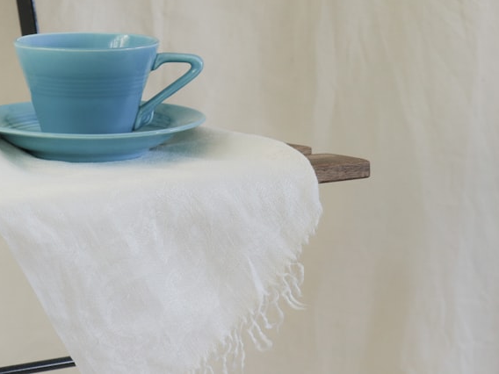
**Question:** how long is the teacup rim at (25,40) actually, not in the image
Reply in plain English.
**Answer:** It comes to about 9.3 cm.

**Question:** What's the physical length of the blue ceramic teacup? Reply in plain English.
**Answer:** Estimated 10.8 cm.

